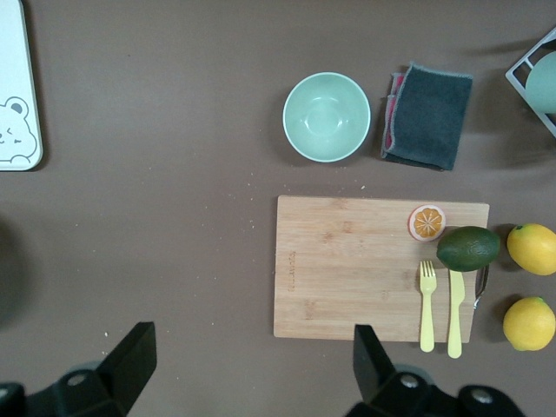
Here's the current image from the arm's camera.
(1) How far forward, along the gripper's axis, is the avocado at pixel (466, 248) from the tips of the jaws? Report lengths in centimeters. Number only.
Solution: 30.2
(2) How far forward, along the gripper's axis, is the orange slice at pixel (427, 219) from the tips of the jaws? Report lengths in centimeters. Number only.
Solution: 35.3
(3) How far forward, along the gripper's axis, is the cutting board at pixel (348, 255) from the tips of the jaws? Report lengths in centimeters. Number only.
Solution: 36.6
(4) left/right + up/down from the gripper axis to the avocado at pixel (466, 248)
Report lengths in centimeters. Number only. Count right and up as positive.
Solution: [27.5, -2.9]
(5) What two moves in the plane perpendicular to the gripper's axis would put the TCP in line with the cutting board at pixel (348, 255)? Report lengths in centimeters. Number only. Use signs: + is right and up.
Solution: [12.3, -5.6]
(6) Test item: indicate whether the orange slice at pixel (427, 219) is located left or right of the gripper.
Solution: right
